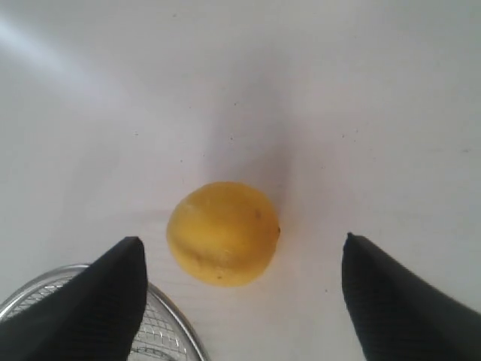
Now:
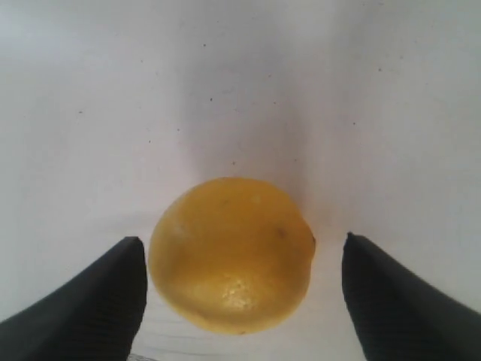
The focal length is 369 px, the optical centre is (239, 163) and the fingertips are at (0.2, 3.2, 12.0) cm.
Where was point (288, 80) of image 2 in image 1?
[284, 132]
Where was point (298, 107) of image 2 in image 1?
[287, 150]
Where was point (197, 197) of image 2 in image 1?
[207, 189]
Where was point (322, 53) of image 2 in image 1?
[308, 119]
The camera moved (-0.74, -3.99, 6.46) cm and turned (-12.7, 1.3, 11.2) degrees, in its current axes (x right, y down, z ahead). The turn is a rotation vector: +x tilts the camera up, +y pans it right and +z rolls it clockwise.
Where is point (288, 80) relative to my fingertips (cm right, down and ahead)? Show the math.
In image 1: (284, 132)
Lens distortion: small
Without the rotation = (284, 132) rotated by (12.7, -1.3, -11.2) degrees = (262, 39)
Shift in y = 39 - 80 = -41 px
Pixels from centre = 39 - 163 = -124 px
Depth = (focal length * move down - pixels from centre * move ahead) / shift = (369 * (-3.99) - (-124) * 6.46) / (-41) = (-1472.31 - (-801.04)) / (-41) = -671.27 / (-41) = 16.4 cm
Right of the camera = (x - centre x) * depth / focal length = (288 - 239) * 16.4 / 369 = 2.2 cm
Down from the camera = (y - centre y) * depth / focal length = (80 - 163) * 16.4 / 369 = -3.7 cm
From the fingertips = (right, down, depth) - fingertips = (2.2, -3.7, 16.4) - (0.2, 3.2, 12.0) = (2.0, -6.9, 4.4) cm
If I closed now, would that point be between the fingertips? no
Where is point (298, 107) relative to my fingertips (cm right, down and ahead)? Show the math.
In image 1: (287, 150)
Lens distortion: small
Without the rotation = (287, 150) rotated by (12.7, -1.3, -11.2) degrees = (268, 58)
Shift in y = 58 - 107 = -49 px
Pixels from centre = 58 - 163 = -105 px
Depth = (focal length * move down - pixels from centre * move ahead) / shift = (369 * (-3.99) - (-105) * 6.46) / (-49) = (-1472.31 - (-678.3)) / (-49) = -794.01 / (-49) = 16.2 cm
Right of the camera = (x - centre x) * depth / focal length = (298 - 239) * 16.2 / 369 = 2.6 cm
Down from the camera = (y - centre y) * depth / focal length = (107 - 163) * 16.2 / 369 = -2.5 cm
From the fingertips = (right, down, depth) - fingertips = (2.6, -2.5, 16.2) - (0.2, 3.2, 12.0) = (2.4, -5.7, 4.2) cm
If I closed now, would that point be between the fingertips? no
